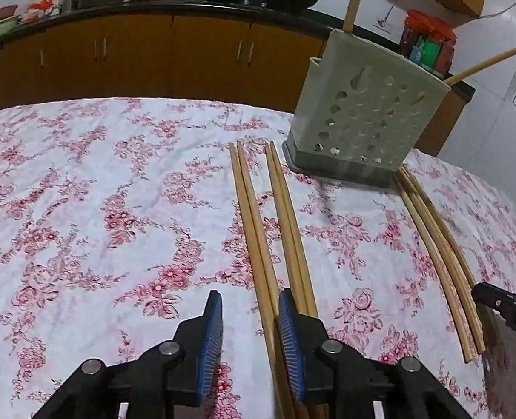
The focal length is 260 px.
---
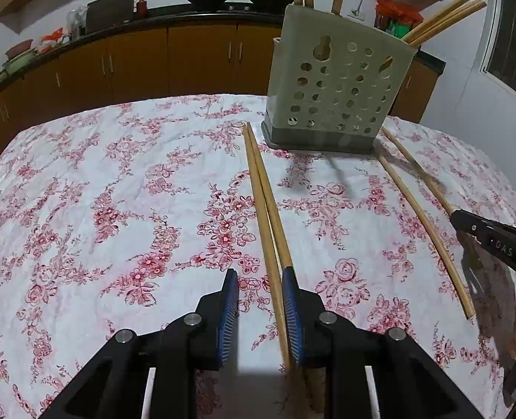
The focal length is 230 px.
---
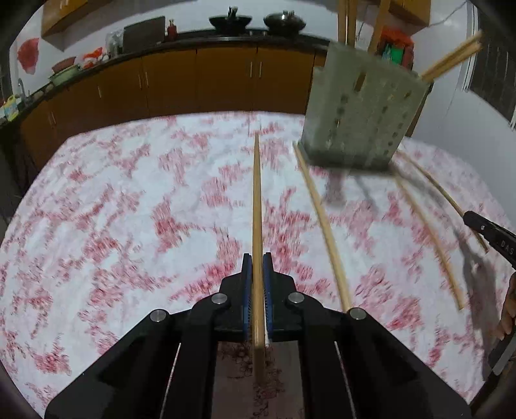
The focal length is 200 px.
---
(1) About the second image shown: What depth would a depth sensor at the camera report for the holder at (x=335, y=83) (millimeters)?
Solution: 179 millimeters
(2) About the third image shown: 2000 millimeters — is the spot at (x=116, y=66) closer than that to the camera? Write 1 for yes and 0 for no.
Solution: 1
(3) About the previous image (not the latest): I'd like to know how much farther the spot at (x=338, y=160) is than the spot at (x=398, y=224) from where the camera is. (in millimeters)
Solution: 53 millimeters
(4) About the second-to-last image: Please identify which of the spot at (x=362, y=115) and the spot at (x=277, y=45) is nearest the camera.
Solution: the spot at (x=277, y=45)
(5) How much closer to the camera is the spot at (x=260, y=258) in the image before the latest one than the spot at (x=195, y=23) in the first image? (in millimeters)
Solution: 874 millimeters
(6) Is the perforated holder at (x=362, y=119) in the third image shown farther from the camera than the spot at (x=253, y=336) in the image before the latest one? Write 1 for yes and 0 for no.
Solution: 1
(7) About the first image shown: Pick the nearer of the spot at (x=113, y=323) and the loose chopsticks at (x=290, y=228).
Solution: the spot at (x=113, y=323)
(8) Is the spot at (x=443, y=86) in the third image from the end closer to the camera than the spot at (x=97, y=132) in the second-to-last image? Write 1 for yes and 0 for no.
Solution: 1
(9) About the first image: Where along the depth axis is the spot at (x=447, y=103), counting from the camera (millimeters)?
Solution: 1356 millimeters
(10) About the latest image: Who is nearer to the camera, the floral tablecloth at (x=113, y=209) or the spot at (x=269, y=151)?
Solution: the floral tablecloth at (x=113, y=209)
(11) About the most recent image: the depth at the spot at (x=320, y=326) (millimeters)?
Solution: 61 millimeters
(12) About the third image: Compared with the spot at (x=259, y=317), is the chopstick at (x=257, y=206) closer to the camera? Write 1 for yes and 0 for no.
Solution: 0
